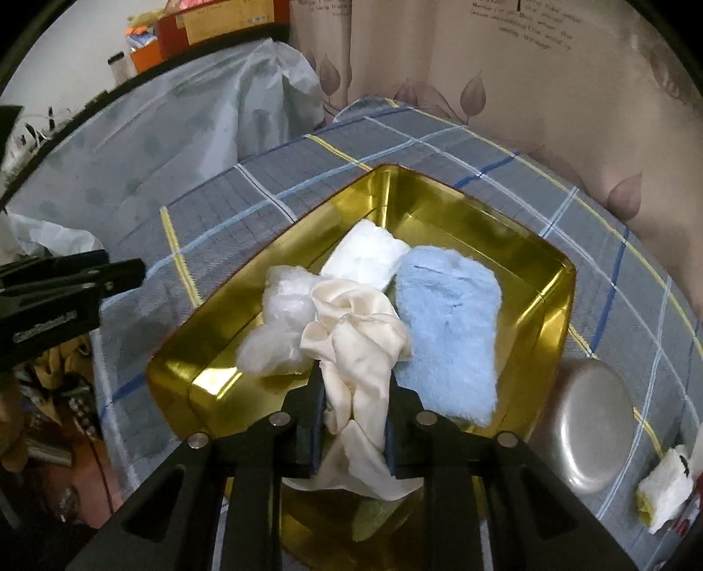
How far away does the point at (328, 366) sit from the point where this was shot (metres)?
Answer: Close to 0.102 m.
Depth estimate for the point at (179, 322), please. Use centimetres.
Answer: Somewhere near 18.3 cm.
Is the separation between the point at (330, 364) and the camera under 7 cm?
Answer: No
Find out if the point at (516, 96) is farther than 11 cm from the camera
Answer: Yes
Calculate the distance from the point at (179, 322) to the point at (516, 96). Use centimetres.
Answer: 50.9 cm or so.
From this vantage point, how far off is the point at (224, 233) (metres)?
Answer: It's 0.233 m away.
